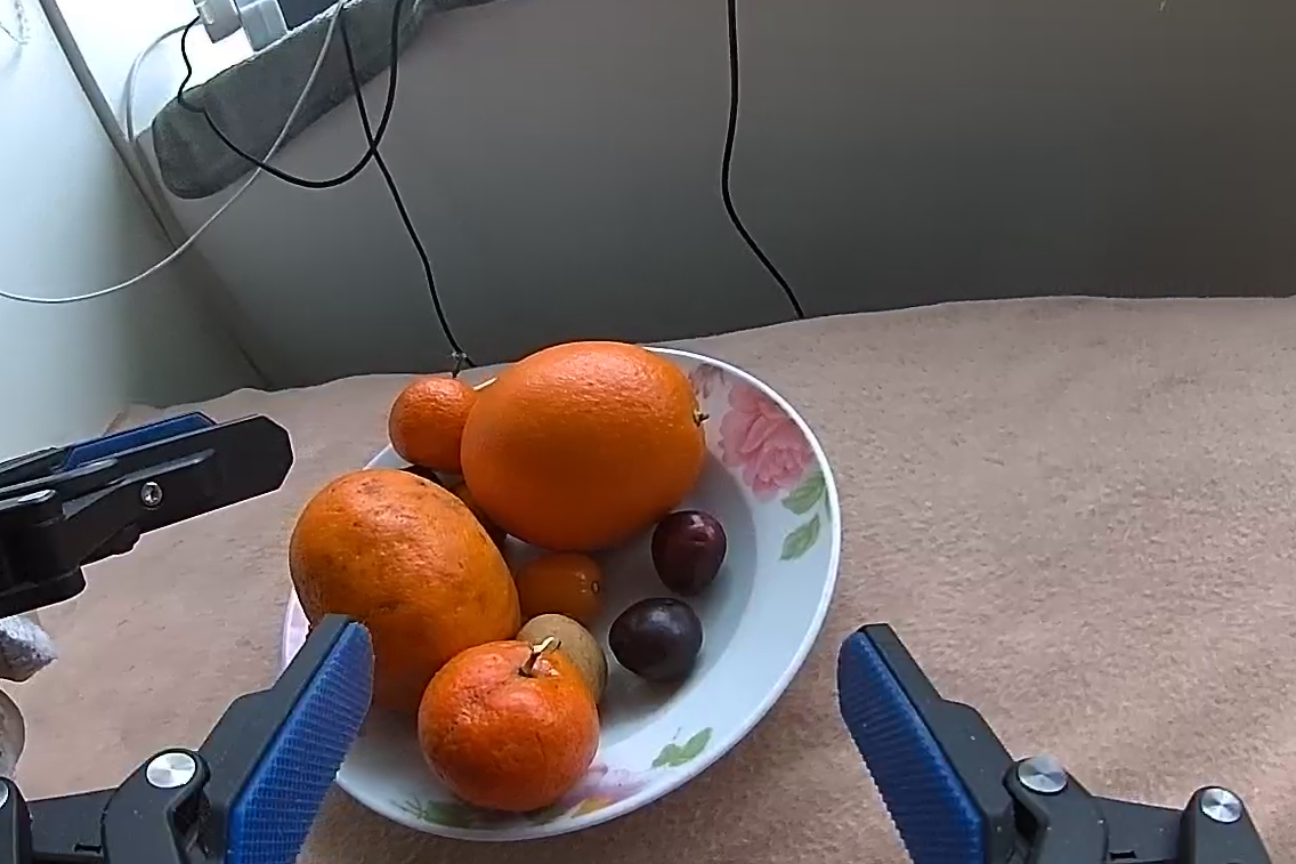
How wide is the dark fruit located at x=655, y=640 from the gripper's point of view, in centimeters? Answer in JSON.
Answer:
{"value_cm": 2.3}
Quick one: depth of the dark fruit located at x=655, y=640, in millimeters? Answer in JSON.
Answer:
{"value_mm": 177}
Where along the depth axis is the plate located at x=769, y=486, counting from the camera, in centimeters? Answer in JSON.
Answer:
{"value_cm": 20.2}
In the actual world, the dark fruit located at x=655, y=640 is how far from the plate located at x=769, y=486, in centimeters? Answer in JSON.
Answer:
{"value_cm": 5.8}
